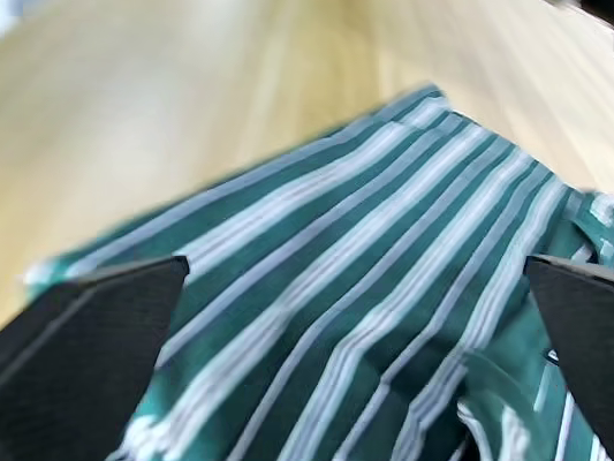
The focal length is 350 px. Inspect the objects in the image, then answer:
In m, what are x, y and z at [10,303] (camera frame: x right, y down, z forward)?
(-0.103, 0.026, 0.126)

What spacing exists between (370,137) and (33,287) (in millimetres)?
197

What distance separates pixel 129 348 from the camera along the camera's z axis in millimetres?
72

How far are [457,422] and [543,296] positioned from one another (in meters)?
0.085

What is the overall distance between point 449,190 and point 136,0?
26.1 centimetres

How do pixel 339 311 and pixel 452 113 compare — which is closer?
pixel 339 311

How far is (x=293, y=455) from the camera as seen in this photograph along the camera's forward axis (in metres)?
0.125

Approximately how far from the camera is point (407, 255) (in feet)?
0.633

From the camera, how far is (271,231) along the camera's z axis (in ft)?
0.569

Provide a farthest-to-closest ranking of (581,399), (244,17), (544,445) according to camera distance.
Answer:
(244,17)
(544,445)
(581,399)

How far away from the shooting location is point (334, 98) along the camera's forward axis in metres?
0.254

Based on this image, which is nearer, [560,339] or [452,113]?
[560,339]

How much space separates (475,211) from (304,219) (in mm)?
121

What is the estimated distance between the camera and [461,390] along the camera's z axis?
0.493ft

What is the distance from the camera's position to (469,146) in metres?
0.267

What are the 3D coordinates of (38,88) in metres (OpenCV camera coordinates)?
(-0.139, -0.073, 0.188)

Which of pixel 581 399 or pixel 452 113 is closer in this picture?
pixel 581 399

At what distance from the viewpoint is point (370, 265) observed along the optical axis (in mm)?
181

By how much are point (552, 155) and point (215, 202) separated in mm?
297

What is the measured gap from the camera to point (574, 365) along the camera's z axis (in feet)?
0.239

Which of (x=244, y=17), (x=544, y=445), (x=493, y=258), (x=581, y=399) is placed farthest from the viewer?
(x=244, y=17)

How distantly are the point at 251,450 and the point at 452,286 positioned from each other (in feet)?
0.415

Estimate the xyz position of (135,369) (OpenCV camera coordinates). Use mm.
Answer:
(-35, 29, 74)
